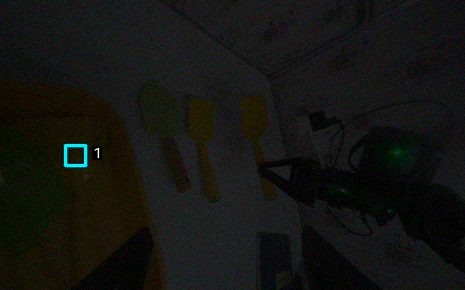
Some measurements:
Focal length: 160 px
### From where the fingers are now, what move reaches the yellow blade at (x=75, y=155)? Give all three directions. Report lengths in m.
left: 0.161 m, then up: 0.000 m, then forward: 0.084 m

